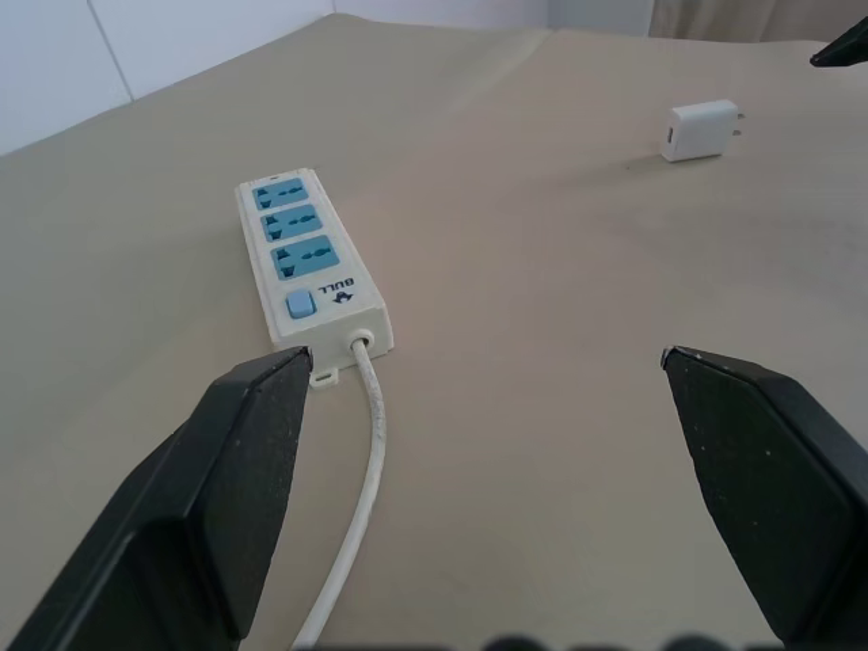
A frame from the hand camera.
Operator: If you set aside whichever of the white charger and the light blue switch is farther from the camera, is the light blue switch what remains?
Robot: Yes.
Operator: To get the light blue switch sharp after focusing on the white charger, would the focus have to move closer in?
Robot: Yes.
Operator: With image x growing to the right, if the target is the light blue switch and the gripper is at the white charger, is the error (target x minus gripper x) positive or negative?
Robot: Negative.
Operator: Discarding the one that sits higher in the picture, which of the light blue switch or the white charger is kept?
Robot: The light blue switch.
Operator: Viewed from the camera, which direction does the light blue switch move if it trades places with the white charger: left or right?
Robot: Right.
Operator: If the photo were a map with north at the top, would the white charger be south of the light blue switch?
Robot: No.
